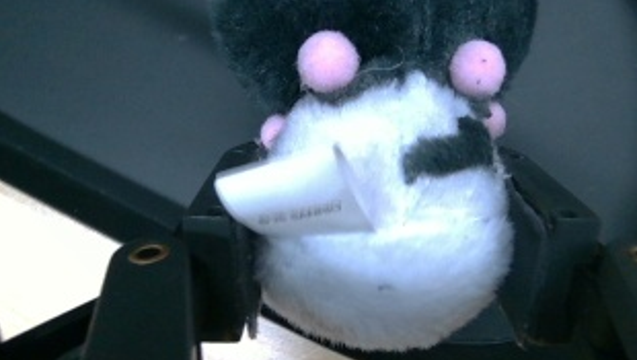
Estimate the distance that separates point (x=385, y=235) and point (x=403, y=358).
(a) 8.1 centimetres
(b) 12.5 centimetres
a
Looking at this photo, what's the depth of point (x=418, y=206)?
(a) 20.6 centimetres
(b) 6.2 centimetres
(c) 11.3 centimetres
b
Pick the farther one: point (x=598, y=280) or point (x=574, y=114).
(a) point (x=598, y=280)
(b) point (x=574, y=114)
b
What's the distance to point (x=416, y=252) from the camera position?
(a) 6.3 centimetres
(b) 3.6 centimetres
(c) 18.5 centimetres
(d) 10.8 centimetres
a
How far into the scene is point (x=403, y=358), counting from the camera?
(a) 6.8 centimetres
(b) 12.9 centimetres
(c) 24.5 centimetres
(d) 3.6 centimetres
b
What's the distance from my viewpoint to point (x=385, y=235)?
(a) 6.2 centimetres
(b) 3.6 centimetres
a
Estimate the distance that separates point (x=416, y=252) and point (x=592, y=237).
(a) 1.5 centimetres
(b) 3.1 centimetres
b
